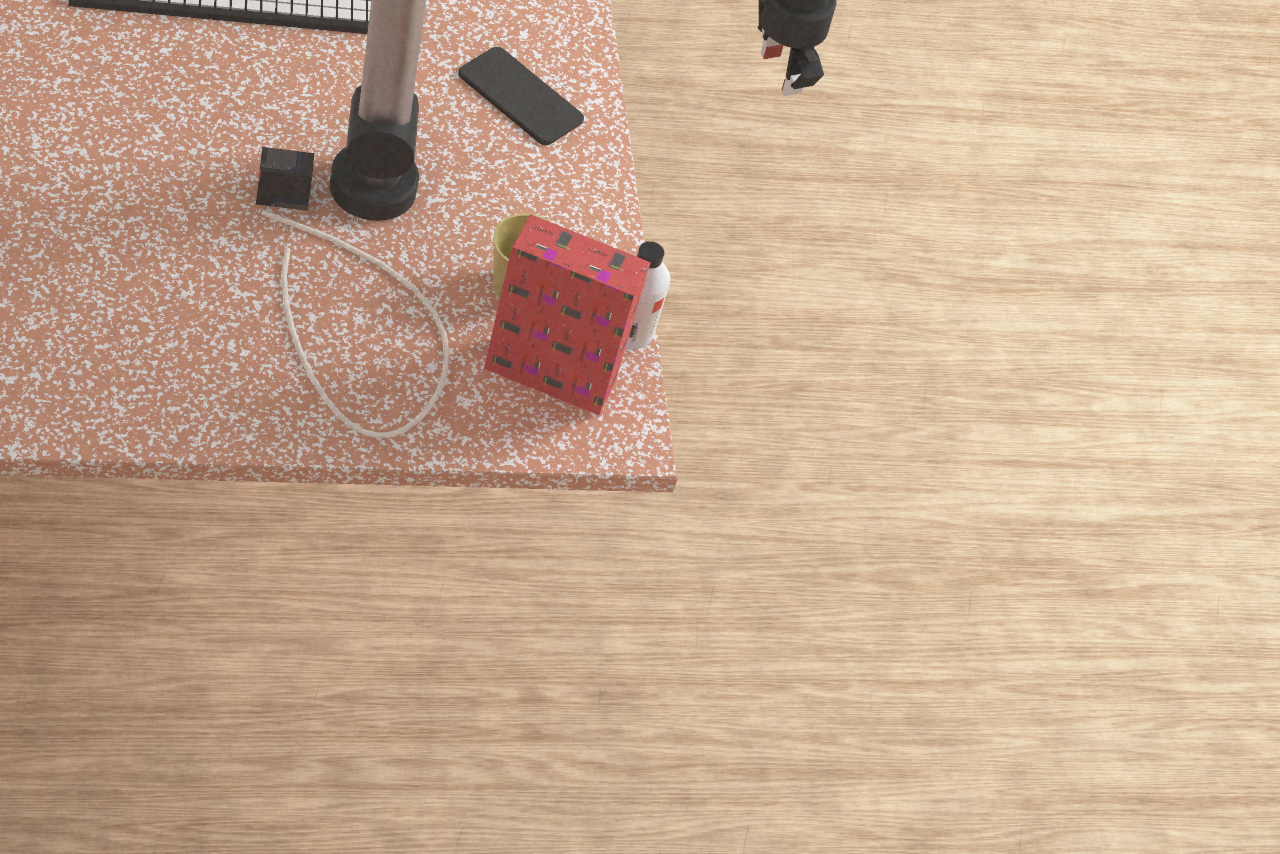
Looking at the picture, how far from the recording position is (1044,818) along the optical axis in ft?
11.826

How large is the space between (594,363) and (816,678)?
81.4 centimetres

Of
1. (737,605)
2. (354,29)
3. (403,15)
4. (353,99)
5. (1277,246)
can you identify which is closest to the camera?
(403,15)

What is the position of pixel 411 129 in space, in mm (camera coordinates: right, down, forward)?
(-267, -348, 3140)

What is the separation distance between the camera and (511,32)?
3.455m

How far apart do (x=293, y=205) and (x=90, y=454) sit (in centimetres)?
43.7

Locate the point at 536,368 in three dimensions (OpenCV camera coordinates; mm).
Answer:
(-119, -67, 3078)

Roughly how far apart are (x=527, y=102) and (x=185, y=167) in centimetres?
44.4

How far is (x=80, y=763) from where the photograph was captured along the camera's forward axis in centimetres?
338.2

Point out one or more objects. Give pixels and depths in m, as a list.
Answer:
- phone (521,95): 3.378 m

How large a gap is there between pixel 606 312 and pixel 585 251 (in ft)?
0.234

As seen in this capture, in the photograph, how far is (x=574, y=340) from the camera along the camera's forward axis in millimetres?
3020

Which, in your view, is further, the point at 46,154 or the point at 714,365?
the point at 714,365

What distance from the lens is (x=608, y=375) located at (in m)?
3.043

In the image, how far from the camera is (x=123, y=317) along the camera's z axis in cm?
305.7

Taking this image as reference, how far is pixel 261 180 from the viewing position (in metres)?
3.163

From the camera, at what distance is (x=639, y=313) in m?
3.118

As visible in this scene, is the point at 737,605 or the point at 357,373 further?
the point at 737,605
